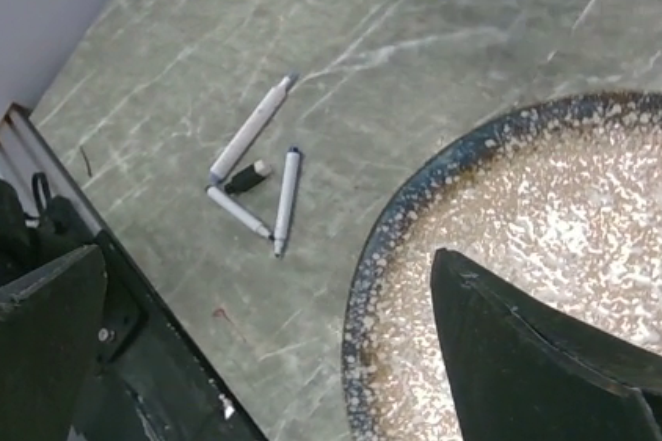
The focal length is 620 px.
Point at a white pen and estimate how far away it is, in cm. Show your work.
Location: (269, 104)
Opposite edges: (211, 181), (292, 74)
Apparent size = √((292 - 211)² + (181 - 74)²) = 134 px
Physical size ≈ 11.1 cm
Depth = focal length × physical size / apparent size = 620 × 11.1 / 134 = 51.4 cm
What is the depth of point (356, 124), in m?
0.455
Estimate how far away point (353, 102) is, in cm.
46.3
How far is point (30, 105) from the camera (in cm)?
76.8
